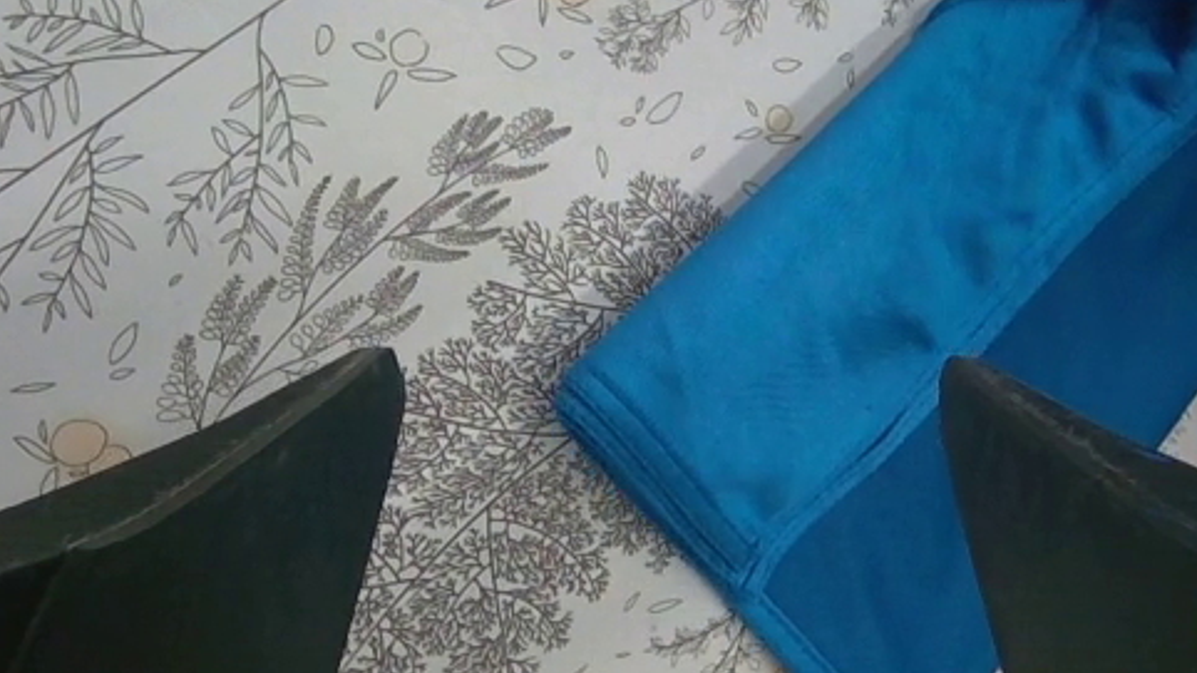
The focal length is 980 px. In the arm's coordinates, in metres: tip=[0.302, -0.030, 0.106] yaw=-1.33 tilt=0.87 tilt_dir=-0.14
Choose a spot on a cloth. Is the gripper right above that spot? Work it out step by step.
Cloth: at (1079, 177)
Spot straight below the gripper: (518, 306)
Gap right in the picture ≈ 0.158 m
Gap up in the picture ≈ 0.031 m
Picture right, in the arm's axes = (cos(yaw), sin(yaw)) = (cos(-1.33), sin(-1.33)) = (0.238, -0.971)
Picture up, in the arm's axes = (-sin(yaw), cos(yaw)) = (0.971, 0.238)
Move = gap right * picture right + gap up * picture up = 0.158 * (0.238, -0.971) + 0.031 * (0.971, 0.238) = (0.068, -0.146) m
Goal = tip + move = (0.302, -0.030) + (0.068, -0.146) = (0.370, -0.176) m
Length of the move = sqrt(0.068^2 + (-0.146)^2) = 0.161 m
Lined up (within 0.02 m)? 0.161 >= 0.02, so no
